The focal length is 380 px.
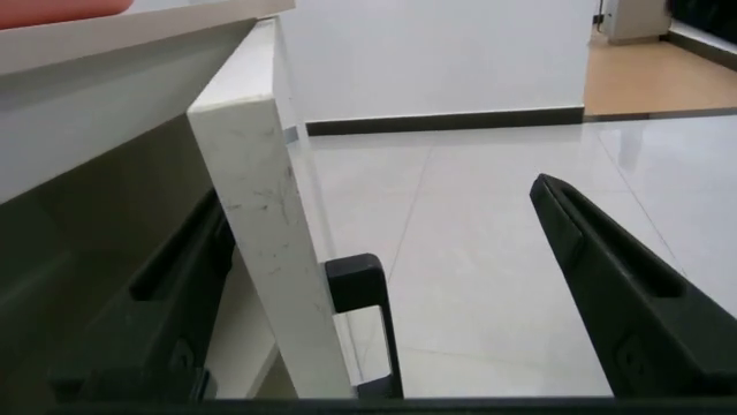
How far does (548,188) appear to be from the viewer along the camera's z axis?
113 mm

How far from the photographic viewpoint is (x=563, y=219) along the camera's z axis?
10.1cm

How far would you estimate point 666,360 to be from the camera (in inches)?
2.70

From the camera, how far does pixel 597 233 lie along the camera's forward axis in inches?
3.70
